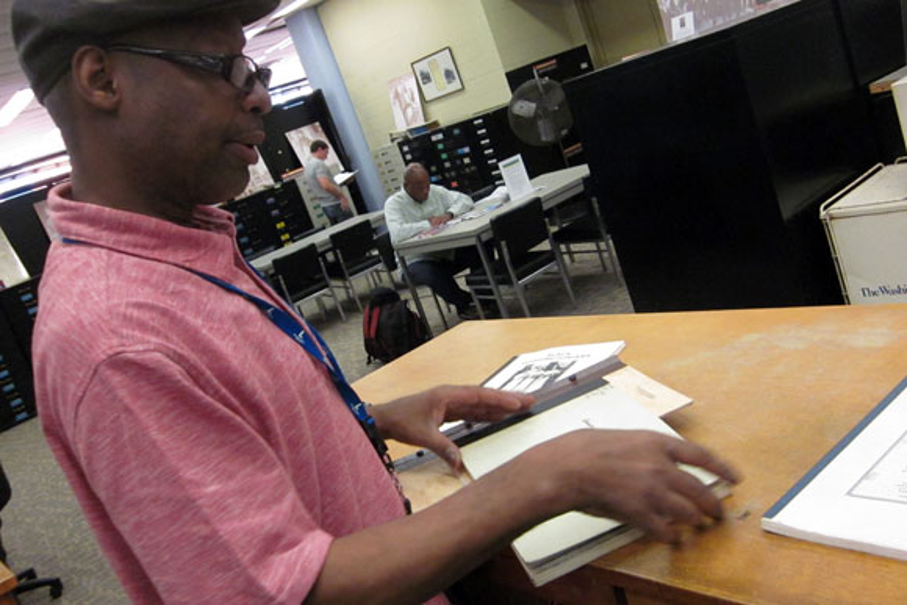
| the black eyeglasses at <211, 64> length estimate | 168 millimetres |
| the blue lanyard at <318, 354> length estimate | 474 millimetres |
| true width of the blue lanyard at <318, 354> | 17 millimetres |
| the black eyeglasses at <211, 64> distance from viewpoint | 971 millimetres |
